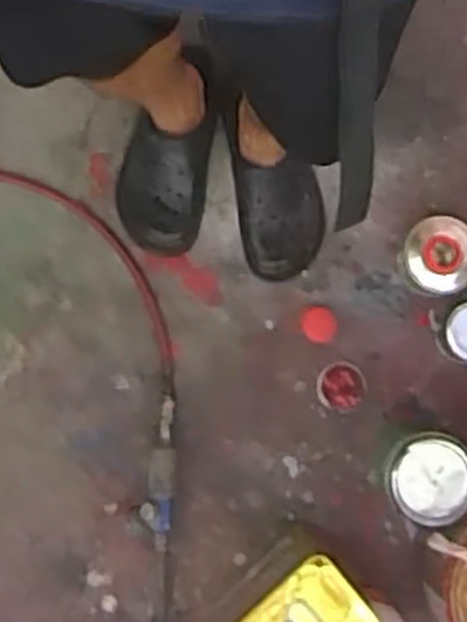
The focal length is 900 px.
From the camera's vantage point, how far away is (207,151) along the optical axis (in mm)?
1211

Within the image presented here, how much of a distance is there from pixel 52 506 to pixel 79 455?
7.7 centimetres

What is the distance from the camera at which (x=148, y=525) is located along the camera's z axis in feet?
3.783

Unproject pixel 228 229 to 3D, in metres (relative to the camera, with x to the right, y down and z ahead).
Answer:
(-0.006, -0.113, 1.236)

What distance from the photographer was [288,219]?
1.189 m

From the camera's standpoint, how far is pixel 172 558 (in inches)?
46.75

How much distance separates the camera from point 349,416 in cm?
122.2

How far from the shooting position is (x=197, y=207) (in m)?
1.222

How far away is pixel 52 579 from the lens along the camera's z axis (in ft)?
4.022

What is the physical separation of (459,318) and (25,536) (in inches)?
24.97

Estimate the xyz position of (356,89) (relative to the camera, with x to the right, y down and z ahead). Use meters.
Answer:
(0.090, -0.163, 0.642)

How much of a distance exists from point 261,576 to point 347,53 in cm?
79.9

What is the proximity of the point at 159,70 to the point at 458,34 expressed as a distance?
0.508 m

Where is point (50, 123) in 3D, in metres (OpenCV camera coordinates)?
(-0.259, -0.266, 1.261)

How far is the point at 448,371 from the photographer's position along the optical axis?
1.227 m

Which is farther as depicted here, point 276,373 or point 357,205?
point 276,373

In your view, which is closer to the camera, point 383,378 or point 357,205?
point 357,205

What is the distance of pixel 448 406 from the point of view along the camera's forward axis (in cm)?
122.0

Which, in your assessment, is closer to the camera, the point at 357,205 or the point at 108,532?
the point at 357,205

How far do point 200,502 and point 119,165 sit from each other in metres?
0.466

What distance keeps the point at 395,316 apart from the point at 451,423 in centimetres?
16.0
